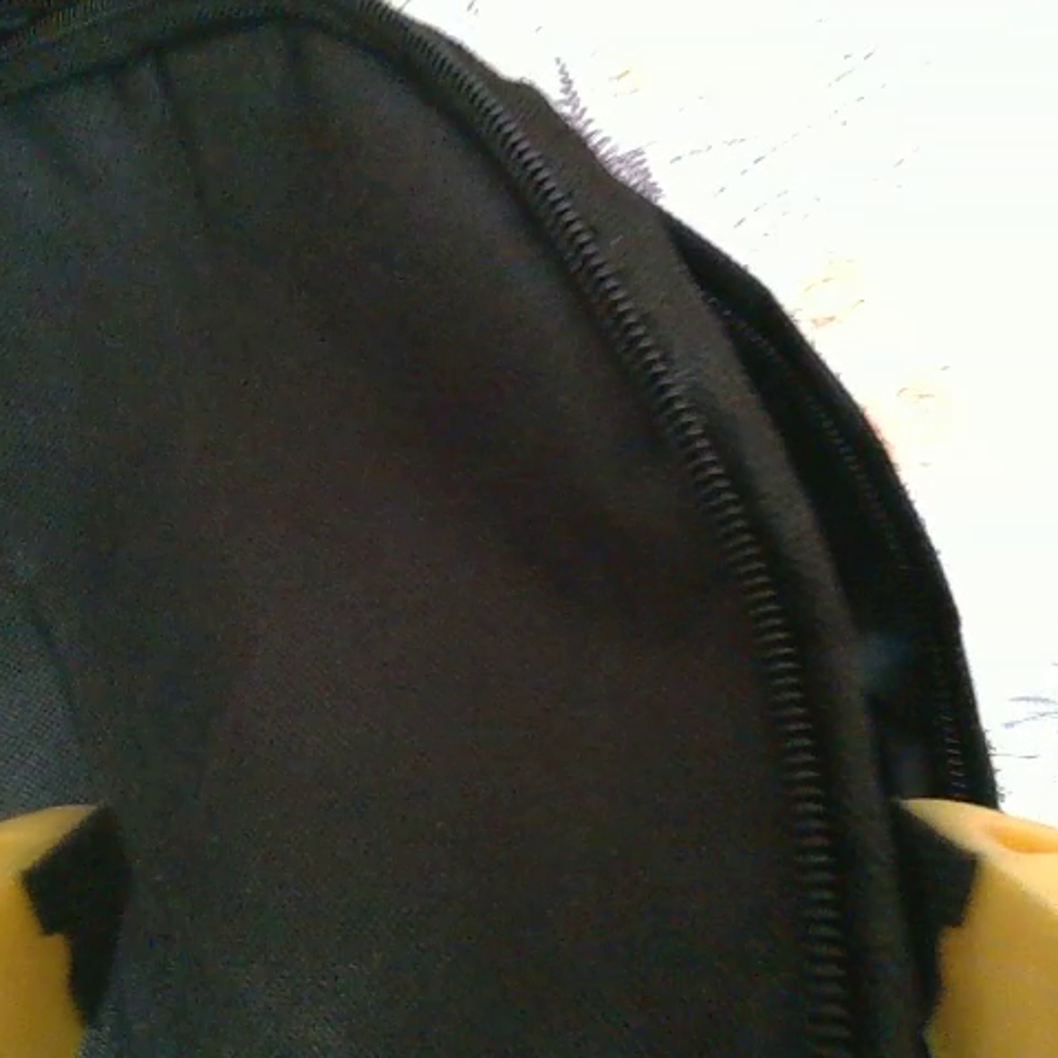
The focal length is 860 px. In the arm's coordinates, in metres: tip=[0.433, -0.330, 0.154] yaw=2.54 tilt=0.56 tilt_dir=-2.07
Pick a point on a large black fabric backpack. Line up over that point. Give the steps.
Large black fabric backpack: at (155, 336)
Where the gripper would land: (530, 714)
Gap right in the picture ≈ -0.083 m
Gap up in the picture ≈ 0.091 m
Picture right, in the arm's axes = (cos(yaw), sin(yaw)) = (cos(2.54), sin(2.54)) = (-0.824, 0.566)
Picture up, in the arm's axes = (-sin(yaw), cos(yaw)) = (-0.566, -0.824)
Move = gap right × picture right + gap up × picture up = -0.083 × (-0.824, 0.566) + 0.091 × (-0.566, -0.824) = (0.017, -0.122) m
Goal = tip + move = (0.433, -0.330) + (0.017, -0.122) = (0.450, -0.452) m
Length of the move = √(0.017² + (-0.122)²) = 0.123 m
Lined up before moving (within 0.02 m)? 0.123 ≥ 0.02, so no
